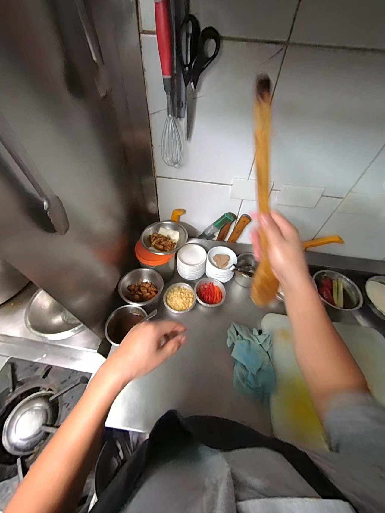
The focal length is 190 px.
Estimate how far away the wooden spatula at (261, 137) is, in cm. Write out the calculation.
Endpoints: (264, 74), (264, 305)
Actual size: about 42.6 cm
Size in pixels = 305 - 74 = 231 px
Depth = focal length * actual size / size in pixels = 190 * 42.6 / 231 = 35.0 cm
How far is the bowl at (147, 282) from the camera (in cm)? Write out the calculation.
Endpoints: (117, 286), (163, 286)
Actual size: about 15.4 cm
Size in pixels = 163 - 117 = 46 px
Depth = focal length * actual size / size in pixels = 190 * 15.4 / 46 = 63.6 cm
